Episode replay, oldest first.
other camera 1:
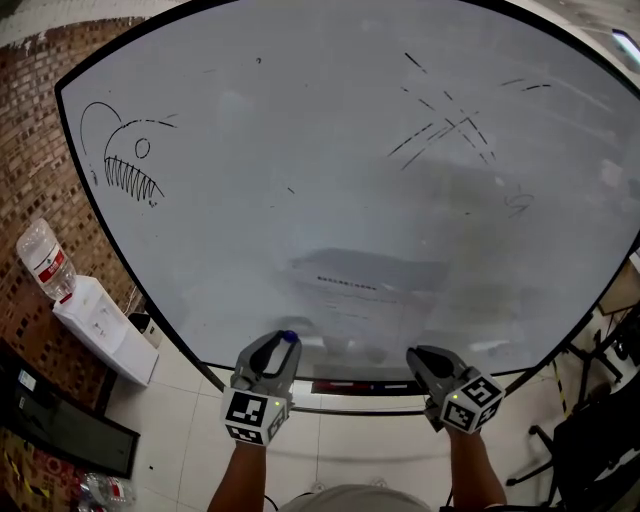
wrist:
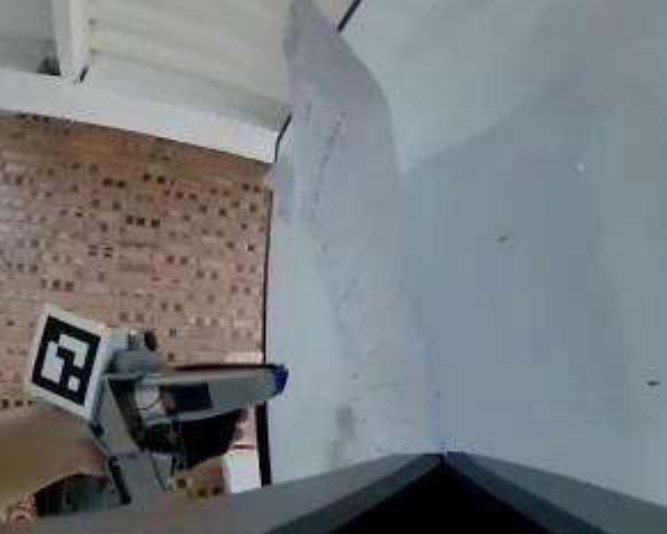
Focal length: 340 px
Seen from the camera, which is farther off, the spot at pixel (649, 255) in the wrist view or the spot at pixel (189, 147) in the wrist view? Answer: spot at pixel (189, 147) in the wrist view
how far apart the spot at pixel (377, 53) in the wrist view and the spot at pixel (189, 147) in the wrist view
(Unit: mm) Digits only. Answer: 2042
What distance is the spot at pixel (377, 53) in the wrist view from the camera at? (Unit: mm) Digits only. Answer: 345
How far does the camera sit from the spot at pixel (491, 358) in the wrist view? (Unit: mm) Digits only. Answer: 153
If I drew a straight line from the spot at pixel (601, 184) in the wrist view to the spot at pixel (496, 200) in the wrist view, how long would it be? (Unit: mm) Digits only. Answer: 59
